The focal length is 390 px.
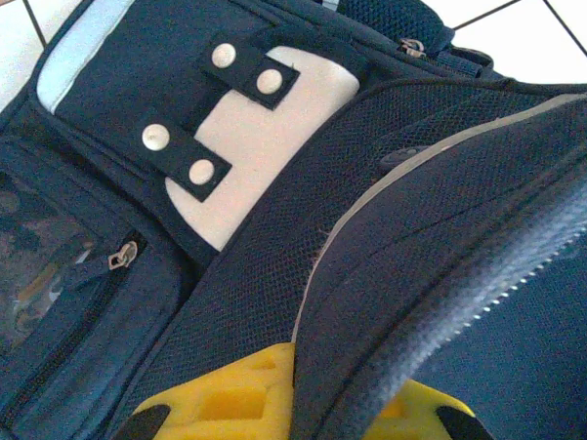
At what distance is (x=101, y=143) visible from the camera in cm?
21.4

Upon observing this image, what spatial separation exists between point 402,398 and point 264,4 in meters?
0.229

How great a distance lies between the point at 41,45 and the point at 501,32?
38.8cm

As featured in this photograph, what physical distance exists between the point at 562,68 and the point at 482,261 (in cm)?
35.3

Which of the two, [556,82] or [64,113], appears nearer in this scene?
[64,113]

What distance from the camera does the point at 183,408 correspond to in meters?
0.063

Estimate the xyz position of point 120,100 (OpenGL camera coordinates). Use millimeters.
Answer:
(-99, 69, -220)

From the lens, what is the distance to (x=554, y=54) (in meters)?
0.323

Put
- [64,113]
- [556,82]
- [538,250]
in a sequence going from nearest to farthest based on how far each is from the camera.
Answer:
[538,250] < [64,113] < [556,82]

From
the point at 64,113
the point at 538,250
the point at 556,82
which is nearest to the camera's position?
the point at 538,250

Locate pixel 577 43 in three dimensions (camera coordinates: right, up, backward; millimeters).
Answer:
(241, 150, -326)

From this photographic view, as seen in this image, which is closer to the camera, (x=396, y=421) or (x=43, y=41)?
(x=396, y=421)

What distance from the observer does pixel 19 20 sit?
32.6 centimetres

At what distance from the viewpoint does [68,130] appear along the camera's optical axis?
216 millimetres

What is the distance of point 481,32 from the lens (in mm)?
327

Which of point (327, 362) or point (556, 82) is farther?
point (556, 82)

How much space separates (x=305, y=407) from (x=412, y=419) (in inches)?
0.68

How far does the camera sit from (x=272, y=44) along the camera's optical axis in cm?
21.1

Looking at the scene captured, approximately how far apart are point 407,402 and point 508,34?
36.2 centimetres

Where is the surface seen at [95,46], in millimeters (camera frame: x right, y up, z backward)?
(-119, 105, -231)

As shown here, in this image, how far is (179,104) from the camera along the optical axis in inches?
8.59

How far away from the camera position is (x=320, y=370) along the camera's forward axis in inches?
2.56
